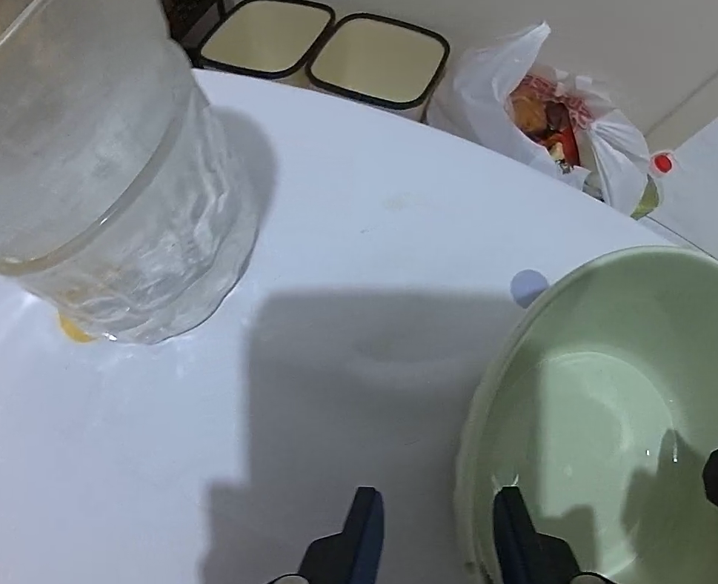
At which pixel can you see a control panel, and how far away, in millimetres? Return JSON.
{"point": null, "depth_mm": null}
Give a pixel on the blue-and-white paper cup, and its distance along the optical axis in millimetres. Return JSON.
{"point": null, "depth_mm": null}
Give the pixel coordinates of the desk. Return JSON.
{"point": [364, 219]}
